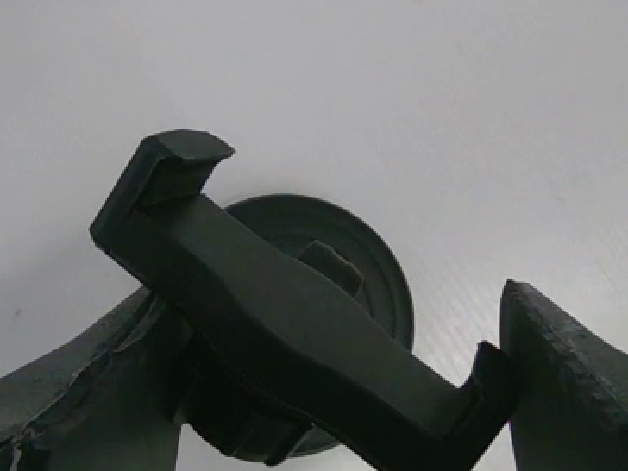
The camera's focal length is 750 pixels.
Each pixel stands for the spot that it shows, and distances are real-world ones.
Q: Measure the straight-line distance from the spot at (x=254, y=257) to the spot at (x=125, y=142).
A: Around 0.232m
Q: If I'm looking through this camera, how far away is the spot at (x=452, y=368)?
A: Around 0.341m
Q: camera to the spot at (x=288, y=128) distance pls
A: Around 0.358m
Q: What's the depth of the spot at (x=125, y=142) in this frame?
A: Around 0.352m
Q: What depth would a depth sensor at the camera report for the spot at (x=573, y=95)?
A: Around 0.371m
Q: Check which of the spot at (x=254, y=257) and the spot at (x=297, y=233) is farther from the camera.
A: The spot at (x=297, y=233)
Q: i need the depth for the spot at (x=427, y=199)
A: Around 0.356m
